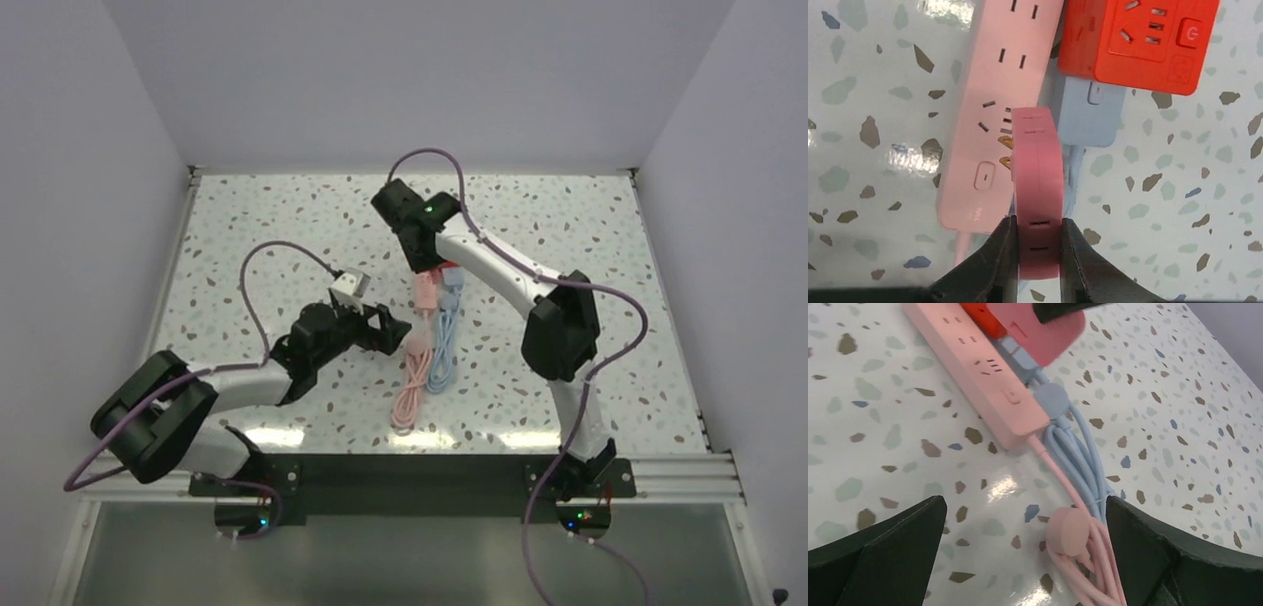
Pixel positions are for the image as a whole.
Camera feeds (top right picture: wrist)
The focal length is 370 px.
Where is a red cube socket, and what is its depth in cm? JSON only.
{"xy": [1143, 14], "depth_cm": 16.9}
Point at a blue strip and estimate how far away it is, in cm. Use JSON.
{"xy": [1092, 112], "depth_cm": 24.4}
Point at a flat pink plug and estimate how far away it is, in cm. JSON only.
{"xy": [1037, 178], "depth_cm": 12.4}
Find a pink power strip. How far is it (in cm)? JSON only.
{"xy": [1003, 94], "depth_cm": 21.5}
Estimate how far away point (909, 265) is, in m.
0.280
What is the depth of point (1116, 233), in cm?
32.0
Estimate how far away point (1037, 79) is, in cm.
21.9
